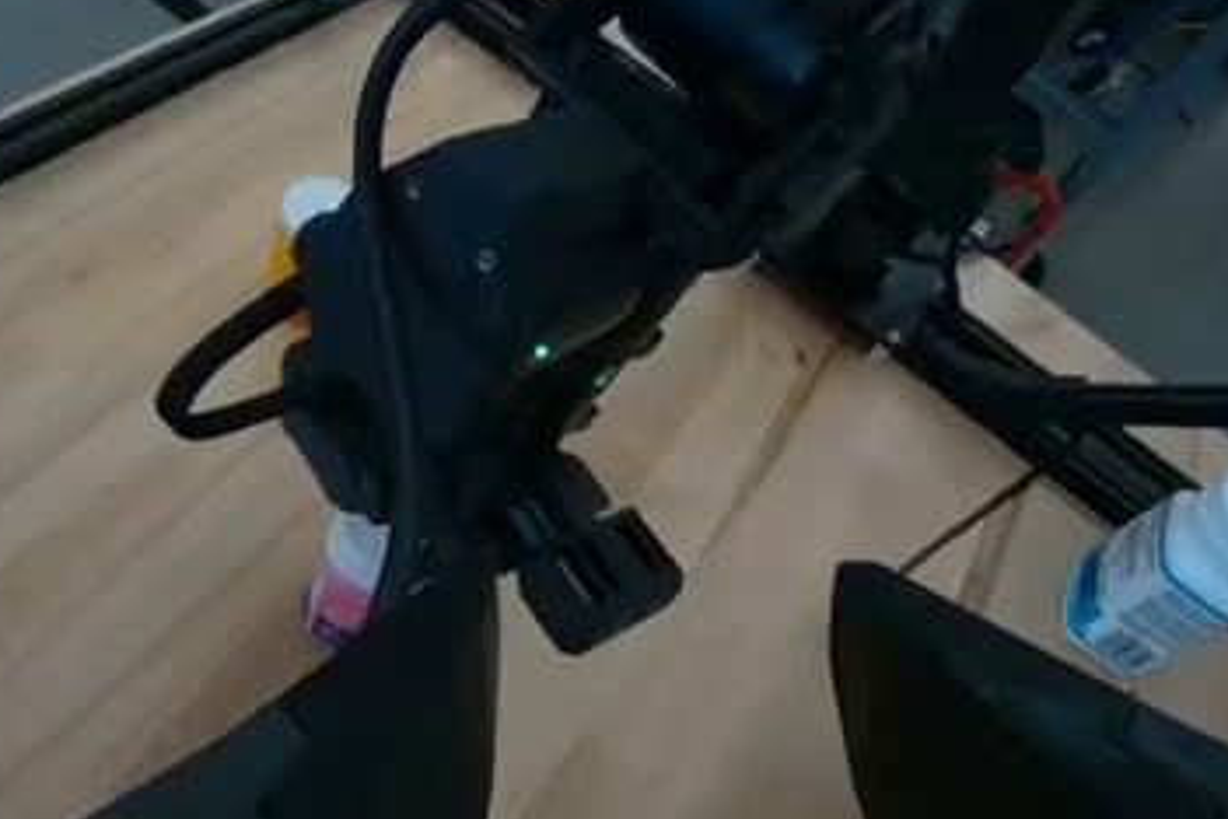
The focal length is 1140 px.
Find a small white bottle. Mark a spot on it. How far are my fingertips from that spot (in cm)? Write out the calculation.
Where the fingertips would meet: pixel (676, 621), depth ≈ 11.0 cm
Small white bottle: pixel (1166, 582), depth ≈ 42.7 cm
Forward = object depth - fingertip depth = 42.7 - 11.0 = 31.7 cm
Right of the fingertips ≈ 21.5 cm
Down from the fingertips ≈ 4.1 cm
Distance = sqrt(forward^2 + right^2 + down^2) = sqrt(31.7^2 + 21.5^2 + 4.1^2) = 38.5 cm
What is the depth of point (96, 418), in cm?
51.0
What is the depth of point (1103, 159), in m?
2.376
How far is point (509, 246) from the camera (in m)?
0.250
